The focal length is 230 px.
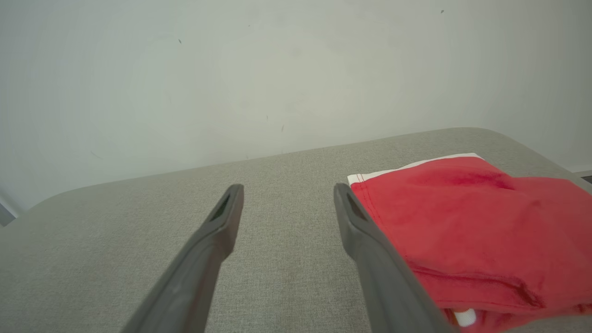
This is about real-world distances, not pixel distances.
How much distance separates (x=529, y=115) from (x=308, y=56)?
585mm

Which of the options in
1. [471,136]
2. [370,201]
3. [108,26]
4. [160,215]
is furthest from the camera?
[108,26]

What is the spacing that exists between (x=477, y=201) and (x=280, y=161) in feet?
0.990

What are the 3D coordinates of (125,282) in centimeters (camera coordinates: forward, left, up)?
(24.8, 19.0, -13.0)

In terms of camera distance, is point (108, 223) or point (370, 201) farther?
point (108, 223)

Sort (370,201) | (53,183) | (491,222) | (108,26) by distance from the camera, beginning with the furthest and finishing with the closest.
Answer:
(53,183) → (108,26) → (370,201) → (491,222)

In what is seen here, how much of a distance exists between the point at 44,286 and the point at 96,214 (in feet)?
0.443

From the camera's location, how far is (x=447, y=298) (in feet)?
0.498

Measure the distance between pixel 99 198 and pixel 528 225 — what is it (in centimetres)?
61.6

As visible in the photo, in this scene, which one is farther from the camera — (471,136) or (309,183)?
(471,136)

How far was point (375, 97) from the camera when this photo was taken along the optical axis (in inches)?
21.71

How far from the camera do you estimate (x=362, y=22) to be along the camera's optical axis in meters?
0.473

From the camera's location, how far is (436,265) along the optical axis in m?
0.152

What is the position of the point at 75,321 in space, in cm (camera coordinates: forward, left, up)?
(22.0, 22.6, -15.9)

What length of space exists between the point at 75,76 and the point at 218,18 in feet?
1.302

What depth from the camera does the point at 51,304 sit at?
0.240m

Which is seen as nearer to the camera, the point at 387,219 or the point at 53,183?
the point at 387,219

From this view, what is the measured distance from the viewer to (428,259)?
6.08 inches

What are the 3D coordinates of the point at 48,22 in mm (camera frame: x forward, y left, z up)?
(474, 557, 325)

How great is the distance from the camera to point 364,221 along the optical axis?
8.4cm

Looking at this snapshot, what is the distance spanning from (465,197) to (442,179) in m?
0.026

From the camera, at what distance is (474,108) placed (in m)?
0.558

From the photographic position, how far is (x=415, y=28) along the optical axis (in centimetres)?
47.5
